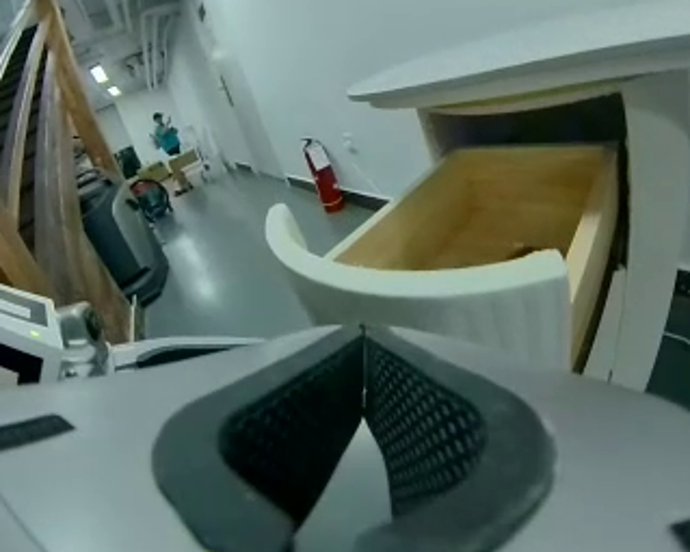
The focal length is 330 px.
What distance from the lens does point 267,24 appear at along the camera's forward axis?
147.1cm

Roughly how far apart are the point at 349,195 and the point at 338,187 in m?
0.09

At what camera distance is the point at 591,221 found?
8.74 inches

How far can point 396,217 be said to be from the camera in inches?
14.29

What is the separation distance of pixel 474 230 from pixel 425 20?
0.77 metres

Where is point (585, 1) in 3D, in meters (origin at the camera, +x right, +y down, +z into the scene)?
(0.508, -0.540, 0.415)

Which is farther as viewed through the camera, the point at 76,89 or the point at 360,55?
the point at 76,89

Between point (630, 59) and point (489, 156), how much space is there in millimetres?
246

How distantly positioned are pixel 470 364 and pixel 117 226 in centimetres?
202.8

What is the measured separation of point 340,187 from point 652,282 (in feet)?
5.47

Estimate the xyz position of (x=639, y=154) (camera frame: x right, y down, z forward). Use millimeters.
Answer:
(259, -89, 210)

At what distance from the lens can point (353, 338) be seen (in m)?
0.11

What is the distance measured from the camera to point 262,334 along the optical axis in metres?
1.42

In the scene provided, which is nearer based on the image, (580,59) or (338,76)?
(580,59)

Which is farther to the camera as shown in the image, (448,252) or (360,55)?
(360,55)

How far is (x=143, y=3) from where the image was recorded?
101.66 inches

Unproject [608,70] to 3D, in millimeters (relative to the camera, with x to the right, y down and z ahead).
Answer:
(173, -123, 145)

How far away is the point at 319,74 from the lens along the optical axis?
1.36 metres

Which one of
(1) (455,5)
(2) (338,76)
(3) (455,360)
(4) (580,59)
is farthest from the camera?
(2) (338,76)

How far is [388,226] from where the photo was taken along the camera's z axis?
359mm

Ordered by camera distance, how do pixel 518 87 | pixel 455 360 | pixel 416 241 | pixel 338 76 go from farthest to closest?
pixel 338 76, pixel 416 241, pixel 518 87, pixel 455 360

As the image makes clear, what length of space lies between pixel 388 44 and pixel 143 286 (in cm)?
188.4

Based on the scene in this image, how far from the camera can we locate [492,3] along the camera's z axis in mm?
577
